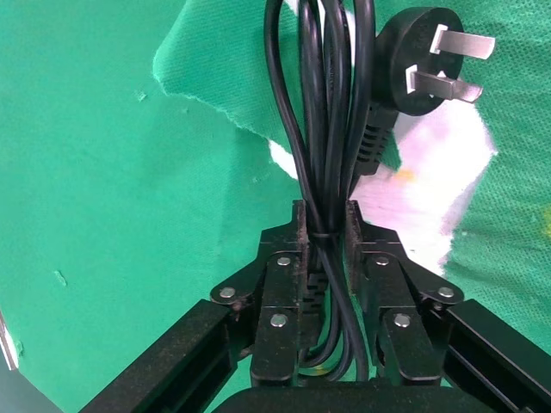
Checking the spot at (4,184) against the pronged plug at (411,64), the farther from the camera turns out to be the spot at (4,184).
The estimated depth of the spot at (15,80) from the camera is 28.0 cm.
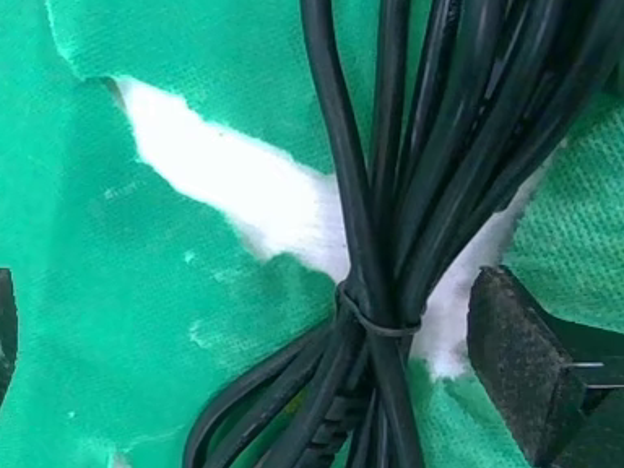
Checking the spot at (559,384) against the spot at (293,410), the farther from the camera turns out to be the spot at (293,410).
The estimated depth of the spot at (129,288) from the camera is 19.9 cm.
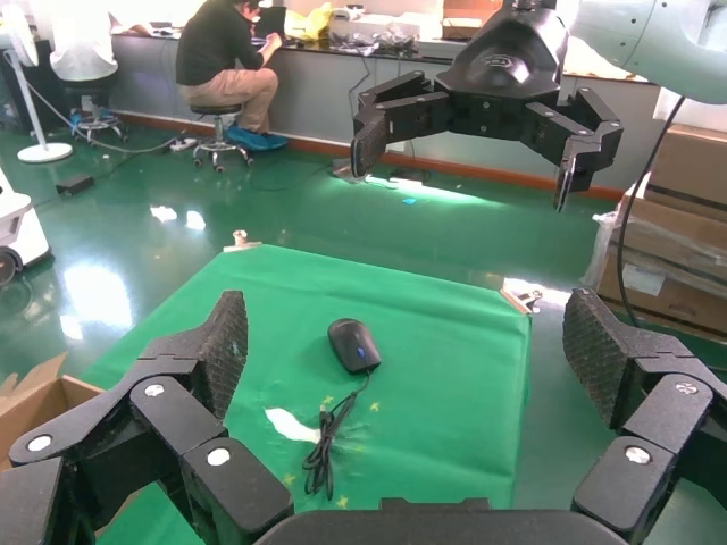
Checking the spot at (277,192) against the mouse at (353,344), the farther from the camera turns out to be the spot at (277,192).
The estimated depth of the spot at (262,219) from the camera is 232.5 cm.
